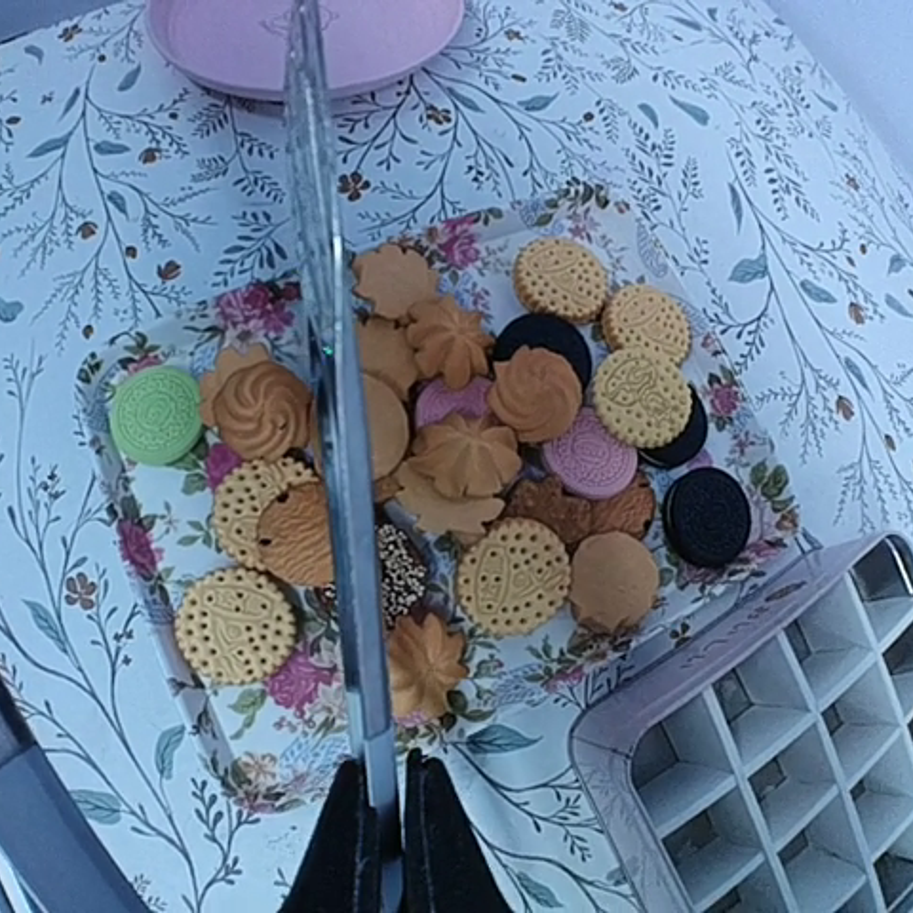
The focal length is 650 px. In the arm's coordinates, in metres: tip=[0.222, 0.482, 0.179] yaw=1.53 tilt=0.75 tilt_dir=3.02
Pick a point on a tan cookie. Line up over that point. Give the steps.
Tan cookie: pixel (510, 579)
Where the gripper would land: (363, 706)
Offset right in the picture ≈ 0.058 m
Offset up in the picture ≈ 0.048 m
Picture right, in the arm's axes = (cos(yaw), sin(yaw)) = (cos(1.53), sin(1.53)) = (0.041, 0.999)
Picture up, in the arm's axes = (-sin(yaw), cos(yaw)) = (-0.999, 0.041)
Move = offset right × picture right + offset up × picture up = 0.058 × (0.041, 0.999) + 0.048 × (-0.999, 0.041) = (-0.046, 0.060) m
New position = tip + move = (0.222, 0.482) + (-0.046, 0.060) = (0.176, 0.542) m
Distance to move = √((-0.046)² + 0.060²) = 0.076 m
Lined up before moving (within 0.02 m)? 0.076 ≥ 0.02, so no
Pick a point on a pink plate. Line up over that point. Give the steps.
Pink plate: pixel (227, 42)
Where the gripper would land: (363, 706)
Offset right in the picture ≈ -0.082 m
Offset up in the picture ≈ 0.370 m
Picture right, in the arm's axes = (cos(yaw), sin(yaw)) = (cos(1.53), sin(1.53)) = (0.041, 0.999)
Picture up, in the arm's axes = (-sin(yaw), cos(yaw)) = (-0.999, 0.041)
Move = offset right × picture right + offset up × picture up = -0.082 × (0.041, 0.999) + 0.370 × (-0.999, 0.041) = (-0.373, -0.067) m
New position = tip + move = (0.222, 0.482) + (-0.373, -0.067) = (-0.151, 0.415) m
Distance to move = √((-0.373)² + (-0.067)²) = 0.379 m
Lined up before moving (within 0.02 m)? 0.379 ≥ 0.02, so no
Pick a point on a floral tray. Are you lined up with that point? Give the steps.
Floral tray: pixel (274, 737)
Where the gripper would land: (363, 706)
Offset right in the picture ≈ -0.036 m
Offset up in the picture ≈ -0.013 m
Picture right, in the arm's axes = (cos(yaw), sin(yaw)) = (cos(1.53), sin(1.53)) = (0.041, 0.999)
Picture up, in the arm's axes = (-sin(yaw), cos(yaw)) = (-0.999, 0.041)
Move = offset right × picture right + offset up × picture up = -0.036 × (0.041, 0.999) + (-0.013) × (-0.999, 0.041) = (0.012, -0.036) m
New position = tip + move = (0.222, 0.482) + (0.012, -0.036) = (0.234, 0.446) m
Distance to move = √(0.012² + (-0.036)²) = 0.038 m
Lined up (within 0.02 m)? 0.038 ≥ 0.02, so no
